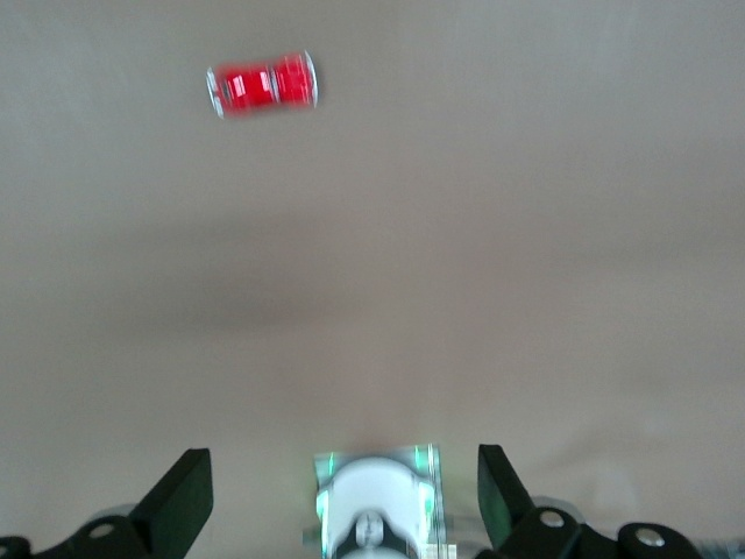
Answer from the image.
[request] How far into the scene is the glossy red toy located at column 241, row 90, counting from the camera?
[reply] about 488 mm
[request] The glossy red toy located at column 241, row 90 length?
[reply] about 118 mm
